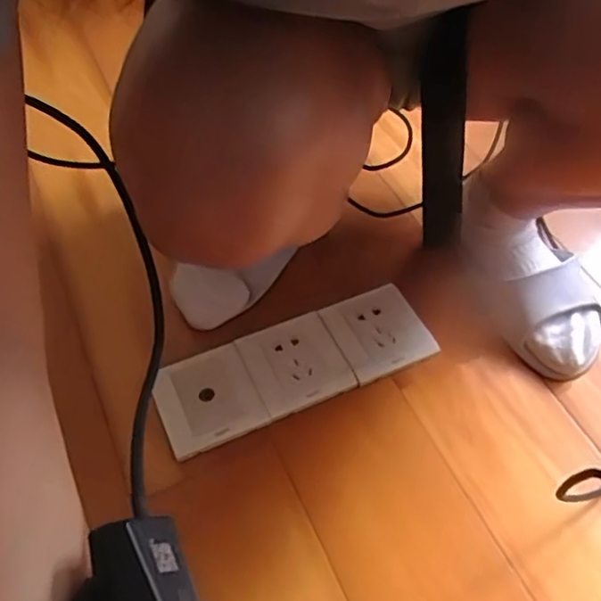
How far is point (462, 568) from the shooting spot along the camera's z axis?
1.604 feet

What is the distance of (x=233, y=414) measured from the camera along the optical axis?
0.551 meters

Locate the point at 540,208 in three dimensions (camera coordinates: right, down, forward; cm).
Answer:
(20.1, -7.7, 52.8)

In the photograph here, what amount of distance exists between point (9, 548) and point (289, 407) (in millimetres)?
355

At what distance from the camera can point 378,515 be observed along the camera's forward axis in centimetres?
51.2

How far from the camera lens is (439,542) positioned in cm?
50.0

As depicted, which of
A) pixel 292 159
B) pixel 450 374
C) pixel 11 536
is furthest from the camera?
pixel 450 374

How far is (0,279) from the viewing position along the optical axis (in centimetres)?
23.2

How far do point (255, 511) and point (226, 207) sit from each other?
31.0 cm

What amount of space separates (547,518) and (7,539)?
1.401 feet

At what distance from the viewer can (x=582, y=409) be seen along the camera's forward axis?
567 millimetres

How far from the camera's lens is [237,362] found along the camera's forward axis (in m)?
0.582

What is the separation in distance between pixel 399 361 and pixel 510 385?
0.101 metres

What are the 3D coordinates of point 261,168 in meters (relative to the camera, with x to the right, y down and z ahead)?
(-0.017, -0.058, 0.279)

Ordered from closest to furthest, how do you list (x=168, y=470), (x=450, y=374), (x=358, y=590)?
(x=358, y=590), (x=168, y=470), (x=450, y=374)

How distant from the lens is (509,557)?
1.618 feet

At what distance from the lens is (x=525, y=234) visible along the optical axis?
604 mm

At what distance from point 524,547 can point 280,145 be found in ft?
1.267

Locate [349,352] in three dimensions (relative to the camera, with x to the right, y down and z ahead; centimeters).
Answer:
(4.6, 4.9, 59.1)

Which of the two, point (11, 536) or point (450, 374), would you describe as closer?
point (11, 536)

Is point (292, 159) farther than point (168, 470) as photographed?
No

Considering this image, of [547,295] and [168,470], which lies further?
[547,295]

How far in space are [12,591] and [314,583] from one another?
310 millimetres
